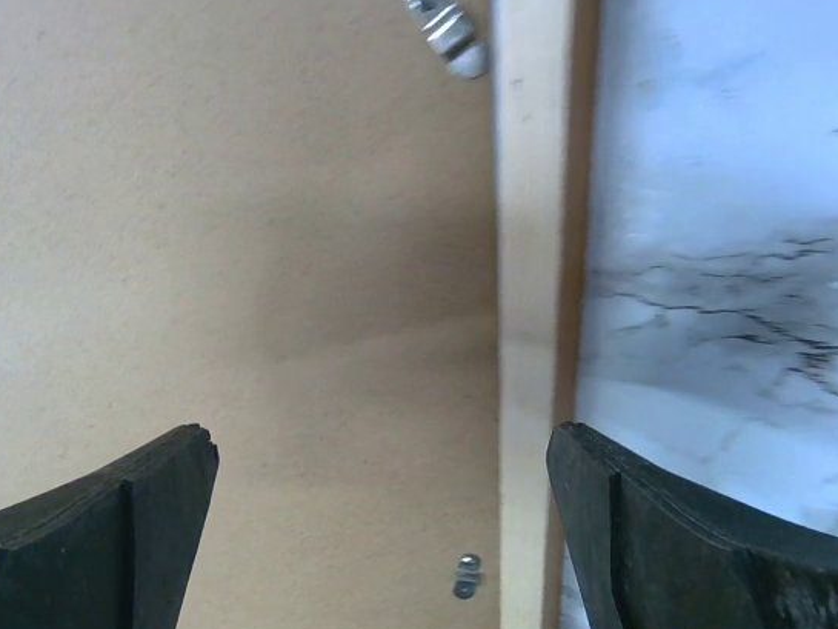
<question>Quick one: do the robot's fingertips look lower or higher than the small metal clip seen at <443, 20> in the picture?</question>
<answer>lower</answer>
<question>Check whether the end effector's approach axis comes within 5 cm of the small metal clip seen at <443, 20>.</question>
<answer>no</answer>
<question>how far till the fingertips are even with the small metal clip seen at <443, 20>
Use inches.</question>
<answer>about 2.5 in</answer>
